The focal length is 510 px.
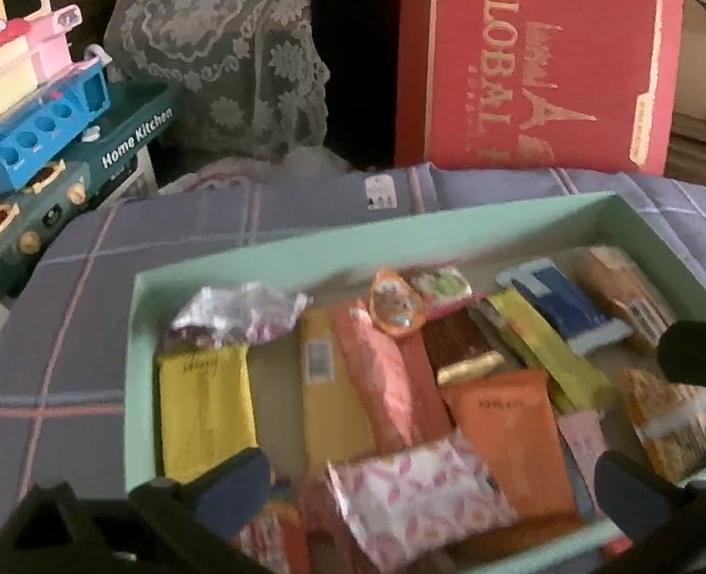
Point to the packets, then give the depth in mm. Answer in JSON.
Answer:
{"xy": [425, 500], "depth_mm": 229}

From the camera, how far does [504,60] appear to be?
528 millimetres

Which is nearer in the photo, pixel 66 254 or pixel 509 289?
pixel 509 289

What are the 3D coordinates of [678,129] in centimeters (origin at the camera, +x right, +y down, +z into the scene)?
(44.5, -23.4, 58.7)

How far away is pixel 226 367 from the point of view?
0.311 meters

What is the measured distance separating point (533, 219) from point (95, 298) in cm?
37.1

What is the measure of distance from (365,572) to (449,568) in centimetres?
4.0

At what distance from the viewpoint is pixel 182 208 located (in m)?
0.484

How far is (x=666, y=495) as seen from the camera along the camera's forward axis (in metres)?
0.083

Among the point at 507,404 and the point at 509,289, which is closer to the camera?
the point at 507,404

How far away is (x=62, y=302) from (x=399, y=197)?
327 mm

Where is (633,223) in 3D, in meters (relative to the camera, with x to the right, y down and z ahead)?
(0.222, -0.055, 0.363)

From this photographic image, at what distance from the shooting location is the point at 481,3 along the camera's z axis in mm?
504

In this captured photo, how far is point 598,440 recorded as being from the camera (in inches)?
10.53

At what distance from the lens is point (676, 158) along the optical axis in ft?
2.005

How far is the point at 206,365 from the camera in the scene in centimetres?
31.4

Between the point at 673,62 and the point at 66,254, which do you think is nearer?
the point at 66,254

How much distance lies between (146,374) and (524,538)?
243mm
